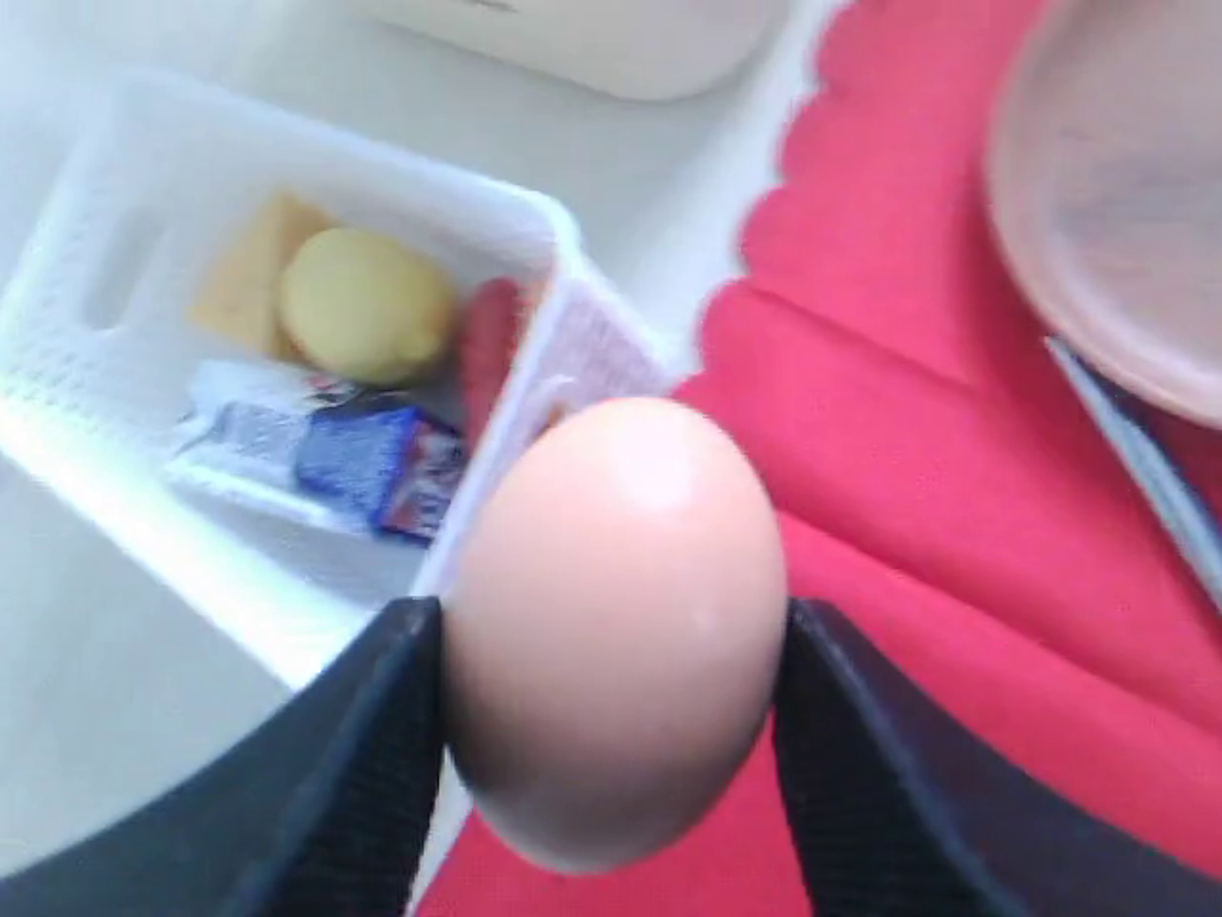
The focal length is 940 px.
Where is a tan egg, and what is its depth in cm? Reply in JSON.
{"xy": [615, 623], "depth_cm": 9.9}
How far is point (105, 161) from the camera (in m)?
0.344
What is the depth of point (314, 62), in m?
0.432
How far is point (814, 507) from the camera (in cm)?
28.1
